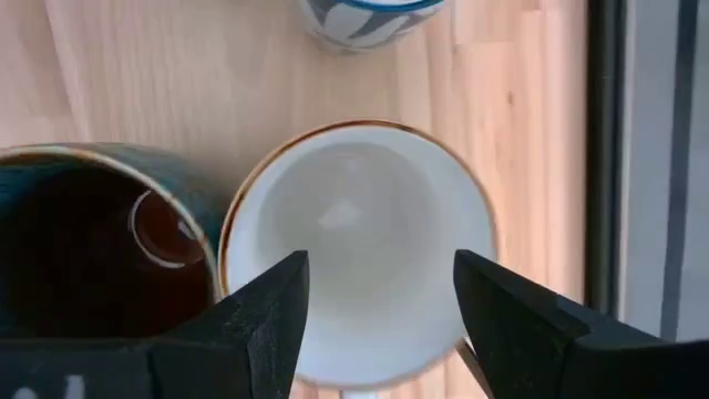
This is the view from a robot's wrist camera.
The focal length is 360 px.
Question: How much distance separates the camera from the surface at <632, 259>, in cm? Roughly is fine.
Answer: approximately 29 centimetres

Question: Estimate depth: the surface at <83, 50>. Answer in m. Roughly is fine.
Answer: approximately 0.21 metres

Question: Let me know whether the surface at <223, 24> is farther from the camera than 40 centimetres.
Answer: no

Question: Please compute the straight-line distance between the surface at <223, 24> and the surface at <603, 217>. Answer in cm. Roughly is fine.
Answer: approximately 30 centimetres

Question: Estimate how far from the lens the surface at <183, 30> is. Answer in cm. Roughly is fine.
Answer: approximately 22 centimetres

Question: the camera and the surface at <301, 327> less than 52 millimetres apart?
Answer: no

